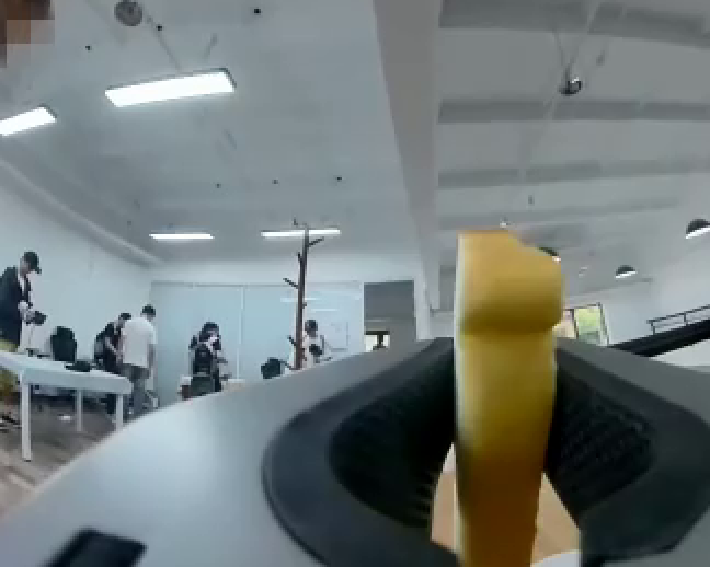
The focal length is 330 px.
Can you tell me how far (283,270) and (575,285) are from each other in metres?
6.42

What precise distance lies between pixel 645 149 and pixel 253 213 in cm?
724.3

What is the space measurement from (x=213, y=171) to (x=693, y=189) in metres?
9.06

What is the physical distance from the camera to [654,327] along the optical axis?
5405 mm

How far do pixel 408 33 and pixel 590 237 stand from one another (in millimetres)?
7212

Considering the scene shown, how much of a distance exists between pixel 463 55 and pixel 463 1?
68.8 cm

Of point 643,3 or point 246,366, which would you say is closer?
point 643,3

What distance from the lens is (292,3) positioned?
229.3 centimetres

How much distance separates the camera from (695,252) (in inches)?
178.63

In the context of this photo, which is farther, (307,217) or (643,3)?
(307,217)

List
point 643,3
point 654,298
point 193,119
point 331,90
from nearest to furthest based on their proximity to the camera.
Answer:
point 643,3 < point 331,90 < point 193,119 < point 654,298

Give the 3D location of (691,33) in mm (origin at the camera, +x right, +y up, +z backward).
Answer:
(3153, 2345, -1446)

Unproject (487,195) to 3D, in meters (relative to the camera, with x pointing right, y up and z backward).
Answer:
(2.220, 1.460, -5.256)

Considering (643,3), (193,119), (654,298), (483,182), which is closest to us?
(643,3)

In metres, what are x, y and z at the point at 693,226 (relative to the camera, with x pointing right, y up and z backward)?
(5.456, 0.568, -3.550)

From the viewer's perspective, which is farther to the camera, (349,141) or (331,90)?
(349,141)

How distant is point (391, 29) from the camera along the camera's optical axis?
980mm

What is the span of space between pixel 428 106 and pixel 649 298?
7.55 metres

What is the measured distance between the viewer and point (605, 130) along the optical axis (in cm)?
326.0

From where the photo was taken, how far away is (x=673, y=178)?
406.2cm

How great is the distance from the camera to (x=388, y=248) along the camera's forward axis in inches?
257.42

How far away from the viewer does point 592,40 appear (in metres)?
1.97

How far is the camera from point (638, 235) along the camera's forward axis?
18.027 feet
